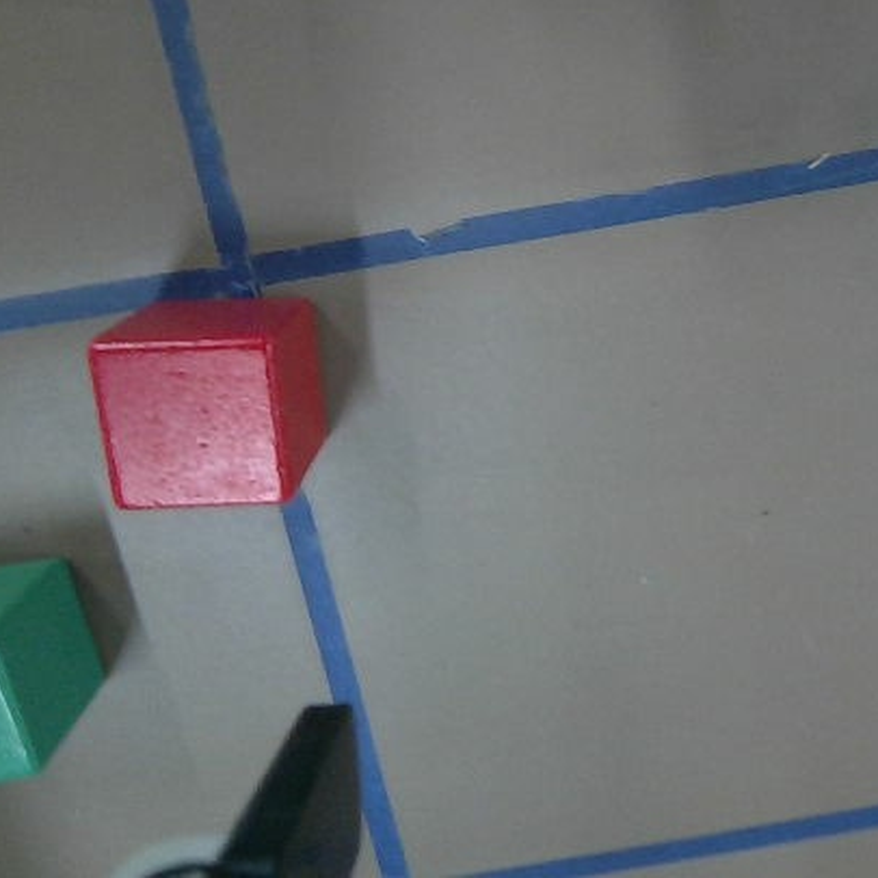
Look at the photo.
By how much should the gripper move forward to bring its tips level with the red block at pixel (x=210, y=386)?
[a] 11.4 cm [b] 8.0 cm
a
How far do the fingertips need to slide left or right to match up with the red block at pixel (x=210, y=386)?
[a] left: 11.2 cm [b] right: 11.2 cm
a
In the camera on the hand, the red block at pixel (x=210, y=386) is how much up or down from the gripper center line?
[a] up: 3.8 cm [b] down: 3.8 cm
a
